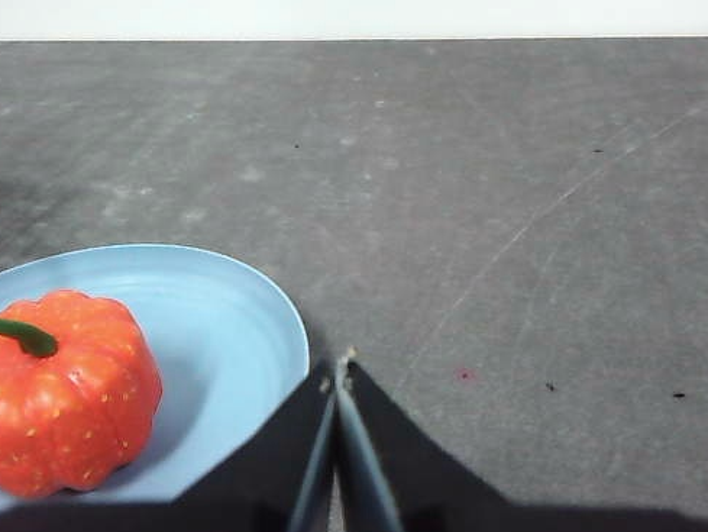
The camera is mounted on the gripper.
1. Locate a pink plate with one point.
There isn't a pink plate in this view.
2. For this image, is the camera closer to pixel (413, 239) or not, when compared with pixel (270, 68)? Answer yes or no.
yes
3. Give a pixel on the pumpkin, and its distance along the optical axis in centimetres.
(48, 393), 22 centimeters
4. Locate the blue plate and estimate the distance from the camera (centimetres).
(225, 325), 32 centimeters
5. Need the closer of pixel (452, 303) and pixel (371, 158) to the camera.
pixel (452, 303)
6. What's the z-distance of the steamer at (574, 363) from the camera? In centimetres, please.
I don't see any steamer in this image.
